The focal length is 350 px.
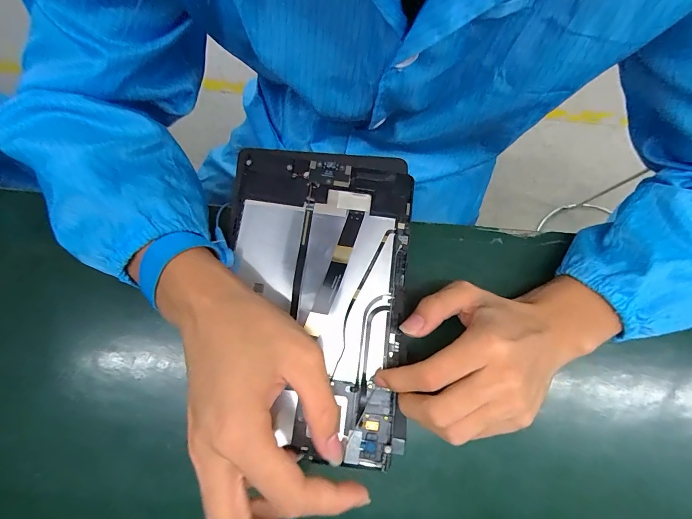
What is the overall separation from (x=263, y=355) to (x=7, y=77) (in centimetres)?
110.9

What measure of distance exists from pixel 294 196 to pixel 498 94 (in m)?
0.188

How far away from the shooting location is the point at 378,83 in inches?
10.91

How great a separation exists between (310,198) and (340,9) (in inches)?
5.51

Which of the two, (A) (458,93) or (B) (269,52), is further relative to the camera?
(A) (458,93)

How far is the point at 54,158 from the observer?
243 millimetres

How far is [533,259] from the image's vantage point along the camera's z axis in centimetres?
32.8

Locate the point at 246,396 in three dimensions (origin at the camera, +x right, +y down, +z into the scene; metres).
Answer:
(-0.054, 0.074, 0.187)

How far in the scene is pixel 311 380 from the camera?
0.211 meters

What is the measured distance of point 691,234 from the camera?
0.268 metres

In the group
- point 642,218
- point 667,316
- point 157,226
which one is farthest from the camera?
point 642,218

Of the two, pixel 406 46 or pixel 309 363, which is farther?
pixel 406 46

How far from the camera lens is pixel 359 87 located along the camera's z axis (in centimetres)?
29.2

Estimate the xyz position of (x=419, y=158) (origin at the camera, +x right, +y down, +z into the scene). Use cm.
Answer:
(8.9, -12.1, 41.6)

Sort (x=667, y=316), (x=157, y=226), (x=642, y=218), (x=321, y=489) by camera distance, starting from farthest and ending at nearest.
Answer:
1. (x=642, y=218)
2. (x=667, y=316)
3. (x=157, y=226)
4. (x=321, y=489)

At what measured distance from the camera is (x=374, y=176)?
0.308 m

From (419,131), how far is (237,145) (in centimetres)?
29.3

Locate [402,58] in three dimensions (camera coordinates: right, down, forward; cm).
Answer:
(3.9, -14.0, 24.1)

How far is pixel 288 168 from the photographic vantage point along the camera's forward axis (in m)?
0.305

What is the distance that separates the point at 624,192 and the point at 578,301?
112.3 centimetres

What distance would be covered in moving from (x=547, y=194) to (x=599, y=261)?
0.990 meters

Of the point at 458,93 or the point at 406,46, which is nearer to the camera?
the point at 406,46

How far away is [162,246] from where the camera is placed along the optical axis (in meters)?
0.237
